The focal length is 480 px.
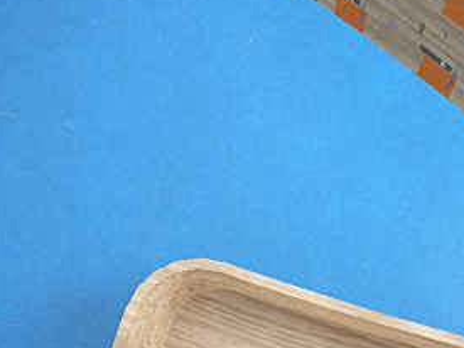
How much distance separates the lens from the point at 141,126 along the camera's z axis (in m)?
0.23

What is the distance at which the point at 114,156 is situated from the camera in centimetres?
22.7

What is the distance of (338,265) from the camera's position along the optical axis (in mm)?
195

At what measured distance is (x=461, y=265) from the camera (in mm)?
188

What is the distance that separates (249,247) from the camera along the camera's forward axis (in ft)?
0.67

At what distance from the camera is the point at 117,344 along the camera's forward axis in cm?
14.6

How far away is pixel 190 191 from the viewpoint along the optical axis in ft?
0.71

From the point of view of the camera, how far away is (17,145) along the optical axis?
0.24 m

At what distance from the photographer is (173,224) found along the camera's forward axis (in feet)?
0.69
